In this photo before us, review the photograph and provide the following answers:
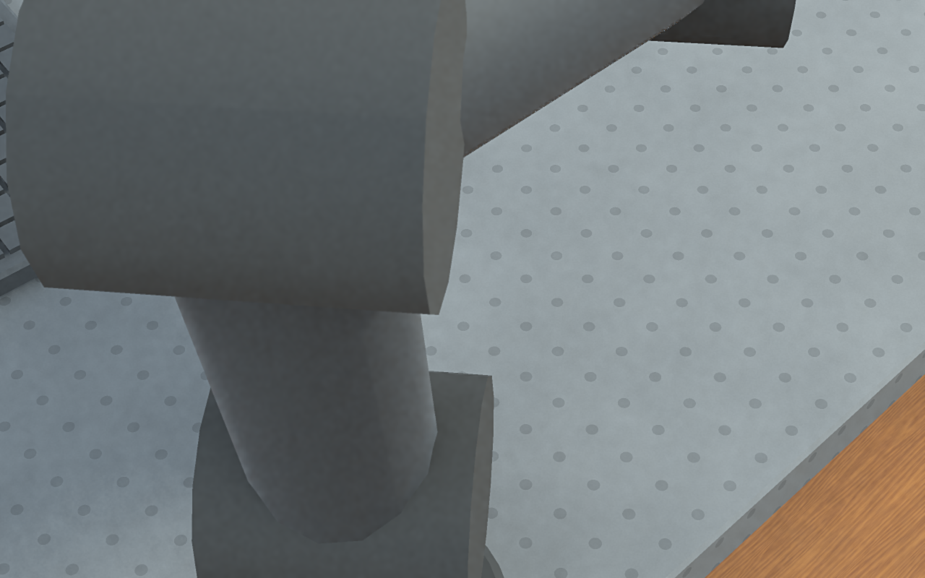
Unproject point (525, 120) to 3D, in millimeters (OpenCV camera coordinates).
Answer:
(32, -87, 861)

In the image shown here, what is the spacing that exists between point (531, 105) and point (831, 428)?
325 millimetres

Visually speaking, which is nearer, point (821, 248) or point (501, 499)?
point (501, 499)

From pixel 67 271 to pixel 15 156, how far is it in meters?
0.03

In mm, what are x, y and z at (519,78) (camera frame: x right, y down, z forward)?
(15, -56, 440)

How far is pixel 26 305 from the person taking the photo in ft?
2.59

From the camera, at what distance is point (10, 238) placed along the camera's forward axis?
2.606 ft

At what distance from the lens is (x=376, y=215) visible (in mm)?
352

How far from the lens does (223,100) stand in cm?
34.9

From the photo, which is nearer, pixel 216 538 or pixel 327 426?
pixel 327 426

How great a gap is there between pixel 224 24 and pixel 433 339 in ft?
1.39

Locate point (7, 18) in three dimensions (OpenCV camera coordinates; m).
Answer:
(-0.246, -0.146, 0.903)

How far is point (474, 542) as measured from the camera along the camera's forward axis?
55.2 cm

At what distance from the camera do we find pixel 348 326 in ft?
1.38

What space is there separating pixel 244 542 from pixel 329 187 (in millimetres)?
218

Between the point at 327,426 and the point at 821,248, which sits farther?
the point at 821,248

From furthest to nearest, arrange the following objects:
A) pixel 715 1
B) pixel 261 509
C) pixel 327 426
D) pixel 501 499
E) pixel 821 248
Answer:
pixel 821 248 → pixel 501 499 → pixel 715 1 → pixel 261 509 → pixel 327 426

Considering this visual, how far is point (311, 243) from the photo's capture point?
35.8cm

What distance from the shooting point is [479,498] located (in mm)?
560

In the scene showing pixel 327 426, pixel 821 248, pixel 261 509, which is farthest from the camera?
pixel 821 248

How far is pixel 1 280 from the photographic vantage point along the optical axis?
78.5cm

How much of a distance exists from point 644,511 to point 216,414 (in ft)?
0.76

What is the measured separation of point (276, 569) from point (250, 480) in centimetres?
3.5
